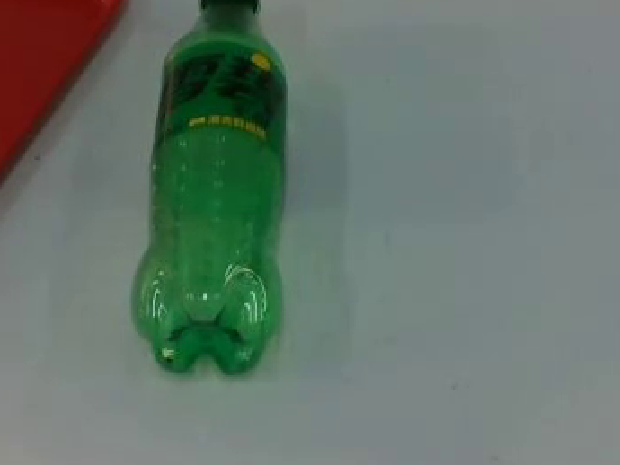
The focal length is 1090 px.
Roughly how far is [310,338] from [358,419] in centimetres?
4.6

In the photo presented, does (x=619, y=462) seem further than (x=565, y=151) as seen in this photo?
No

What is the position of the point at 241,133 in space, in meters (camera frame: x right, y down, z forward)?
(-0.030, -0.044, 0.485)

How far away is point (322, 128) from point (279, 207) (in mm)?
86

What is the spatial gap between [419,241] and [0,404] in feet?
0.661

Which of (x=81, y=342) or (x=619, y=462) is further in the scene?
(x=81, y=342)

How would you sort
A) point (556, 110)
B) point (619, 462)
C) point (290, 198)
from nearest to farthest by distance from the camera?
point (619, 462) → point (290, 198) → point (556, 110)

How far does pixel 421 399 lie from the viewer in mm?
455

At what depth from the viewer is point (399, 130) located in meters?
0.565

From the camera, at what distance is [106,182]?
0.545m

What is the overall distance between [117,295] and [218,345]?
73 mm

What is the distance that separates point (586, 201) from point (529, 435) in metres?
0.136

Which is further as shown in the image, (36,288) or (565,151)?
(565,151)

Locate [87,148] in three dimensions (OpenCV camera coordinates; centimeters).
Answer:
(-11.4, -4.3, 56.2)

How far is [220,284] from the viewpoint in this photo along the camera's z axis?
0.442 meters

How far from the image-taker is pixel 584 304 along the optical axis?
48.6cm

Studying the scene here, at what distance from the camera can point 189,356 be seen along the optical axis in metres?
0.454

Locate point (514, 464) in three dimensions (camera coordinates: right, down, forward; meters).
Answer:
(0.082, 0.093, 0.434)

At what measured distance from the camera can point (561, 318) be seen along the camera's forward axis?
18.96 inches

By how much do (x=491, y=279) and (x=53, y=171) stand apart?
224 millimetres

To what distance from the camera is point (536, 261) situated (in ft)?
1.653

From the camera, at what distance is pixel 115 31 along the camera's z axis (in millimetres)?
626

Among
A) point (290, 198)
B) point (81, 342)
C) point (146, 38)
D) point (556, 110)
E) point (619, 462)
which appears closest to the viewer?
point (619, 462)
